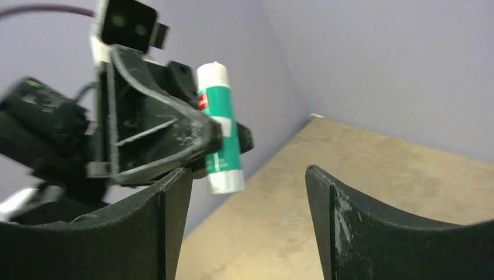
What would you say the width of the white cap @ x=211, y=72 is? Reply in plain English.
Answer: The white cap @ x=211, y=72 is roughly 1.7 centimeters across.
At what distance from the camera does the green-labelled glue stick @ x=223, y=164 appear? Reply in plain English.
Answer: The green-labelled glue stick @ x=223, y=164 is at a depth of 13.1 centimeters.
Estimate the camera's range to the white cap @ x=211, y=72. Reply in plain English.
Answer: Measured from the camera, the white cap @ x=211, y=72 is 14.3 centimeters away.
